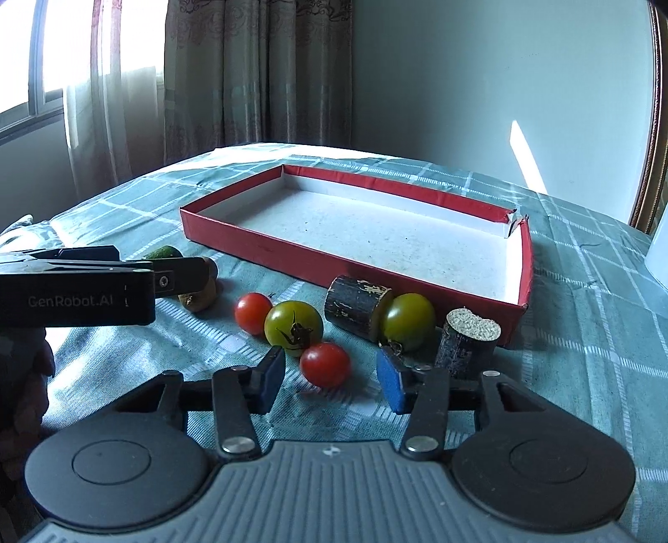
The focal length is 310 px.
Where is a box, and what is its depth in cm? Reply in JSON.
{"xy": [314, 225], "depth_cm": 32.7}
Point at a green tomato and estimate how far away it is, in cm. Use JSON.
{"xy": [293, 325], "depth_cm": 17.1}
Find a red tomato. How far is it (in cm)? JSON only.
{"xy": [323, 362], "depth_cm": 15.7}
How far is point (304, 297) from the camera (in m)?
0.232
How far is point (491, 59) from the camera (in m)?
0.786
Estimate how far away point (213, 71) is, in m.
0.801
